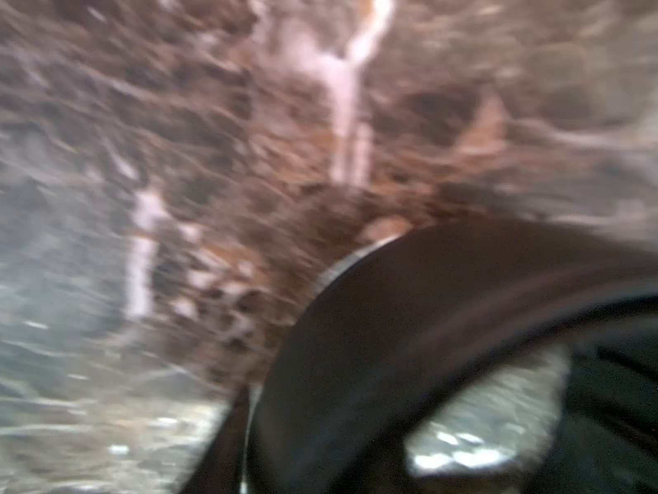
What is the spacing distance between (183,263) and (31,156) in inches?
1.56

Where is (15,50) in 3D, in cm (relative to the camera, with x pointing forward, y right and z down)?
(4.8, -6.3, -3.7)

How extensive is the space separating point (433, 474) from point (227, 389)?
8.2 centimetres

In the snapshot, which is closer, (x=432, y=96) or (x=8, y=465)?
(x=432, y=96)

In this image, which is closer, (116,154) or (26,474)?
(116,154)

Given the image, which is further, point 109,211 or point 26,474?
point 26,474

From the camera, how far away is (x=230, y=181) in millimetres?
63

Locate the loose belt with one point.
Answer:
(399, 325)

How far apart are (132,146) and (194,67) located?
22 mm

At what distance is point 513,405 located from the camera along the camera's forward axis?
0.329 ft

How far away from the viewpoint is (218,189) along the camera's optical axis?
0.064 metres

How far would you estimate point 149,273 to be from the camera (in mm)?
68

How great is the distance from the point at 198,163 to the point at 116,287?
39 millimetres

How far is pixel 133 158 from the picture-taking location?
0.059m

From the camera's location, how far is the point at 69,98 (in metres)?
0.053

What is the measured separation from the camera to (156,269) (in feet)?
0.222

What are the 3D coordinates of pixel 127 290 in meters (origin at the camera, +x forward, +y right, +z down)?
(0.069, -0.054, 0.011)

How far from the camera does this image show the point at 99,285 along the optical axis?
0.221ft
